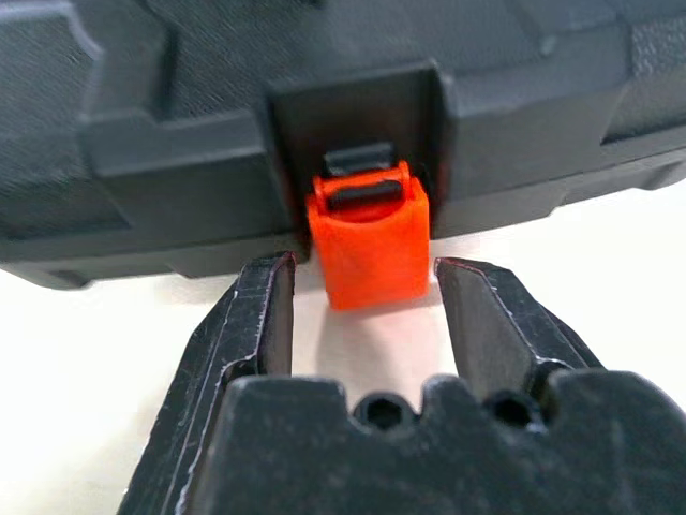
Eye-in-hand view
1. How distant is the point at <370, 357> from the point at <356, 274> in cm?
Approximately 2.6 cm
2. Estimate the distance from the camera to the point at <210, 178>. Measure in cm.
Approximately 8.2 cm
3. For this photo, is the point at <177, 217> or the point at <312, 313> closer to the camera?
The point at <177, 217>
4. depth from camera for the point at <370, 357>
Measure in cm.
Approximately 11.4 cm
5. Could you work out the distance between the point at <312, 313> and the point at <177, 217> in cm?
Approximately 4.7 cm
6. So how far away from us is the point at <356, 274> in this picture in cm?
Approximately 10.3 cm
